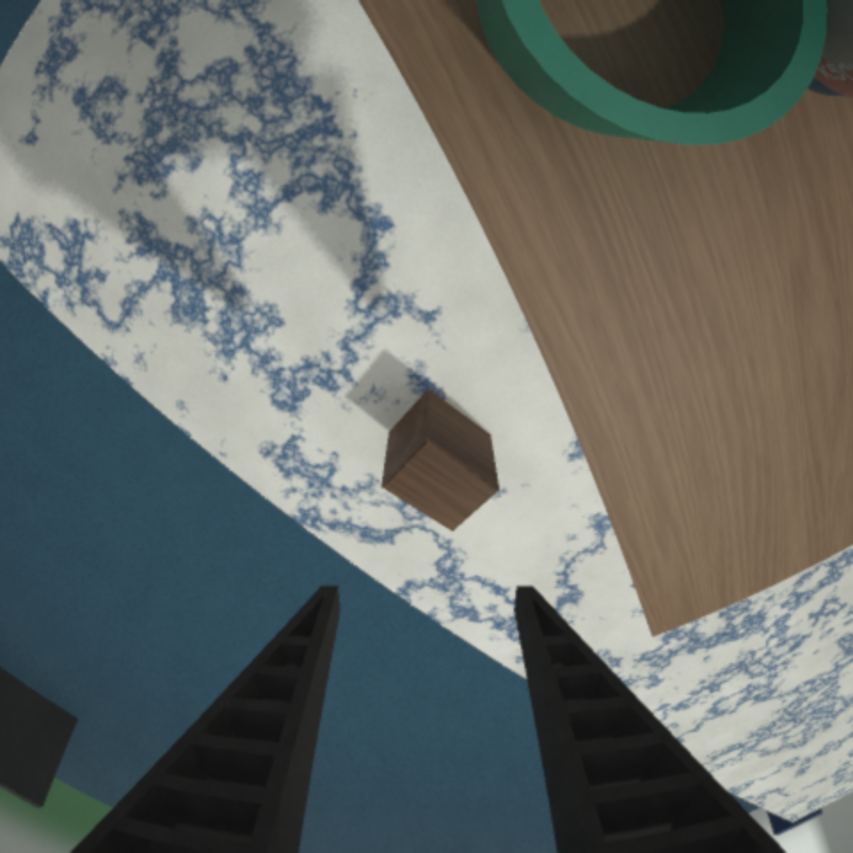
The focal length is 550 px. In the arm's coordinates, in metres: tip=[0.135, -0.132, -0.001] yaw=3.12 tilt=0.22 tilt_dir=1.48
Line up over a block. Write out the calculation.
Block: at (439, 462)
Going straight down, the gripper lands at: (429, 461)
Error right in the picture ≈ 0.004 m
Error up in the picture ≈ 0.000 m
Picture right, in the arm's axes = (cos(yaw), sin(yaw)) = (cos(3.12), sin(3.12)) = (-1.000, 0.022)
Picture up, in the arm's axes = (-sin(yaw), cos(yaw)) = (-0.022, -1.000)
Move = error right × picture right + error up × picture up = 0.004 × (-1.000, 0.022) + 0.000 × (-0.022, -1.000) = (-0.004, 0.000) m
Target = tip + move = (0.135, -0.132) + (-0.004, 0.000) = (0.131, -0.132) m
Distance to move = √((-0.004)² + 0.000²) = 0.004 m
Lined up before the move (within 0.02 m)? 0.004 < 0.02, so yes
